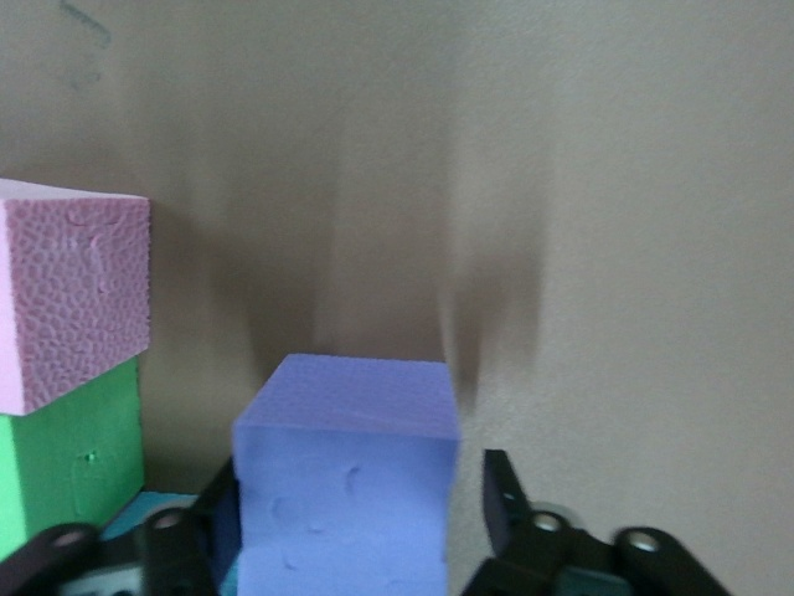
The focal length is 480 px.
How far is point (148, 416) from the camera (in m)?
0.20
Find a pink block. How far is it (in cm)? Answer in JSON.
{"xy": [72, 245], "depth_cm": 14.1}
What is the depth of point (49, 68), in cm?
16.7
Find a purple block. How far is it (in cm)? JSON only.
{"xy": [345, 441], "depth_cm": 12.6}
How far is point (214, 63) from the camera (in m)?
0.16
